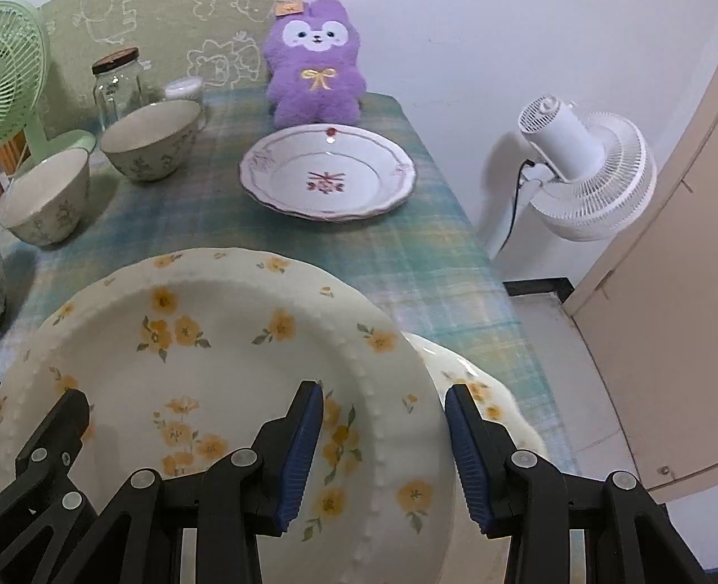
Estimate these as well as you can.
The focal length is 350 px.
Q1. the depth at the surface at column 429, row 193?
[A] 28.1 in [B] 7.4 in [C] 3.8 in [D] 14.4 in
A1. D

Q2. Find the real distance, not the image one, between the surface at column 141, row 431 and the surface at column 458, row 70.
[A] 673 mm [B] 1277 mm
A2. A

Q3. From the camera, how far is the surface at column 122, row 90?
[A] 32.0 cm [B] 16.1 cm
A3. A

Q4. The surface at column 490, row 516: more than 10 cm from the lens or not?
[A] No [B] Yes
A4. A

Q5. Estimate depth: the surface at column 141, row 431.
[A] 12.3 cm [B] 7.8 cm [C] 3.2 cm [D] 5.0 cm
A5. A

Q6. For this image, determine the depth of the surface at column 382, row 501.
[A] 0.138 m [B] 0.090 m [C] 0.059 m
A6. B

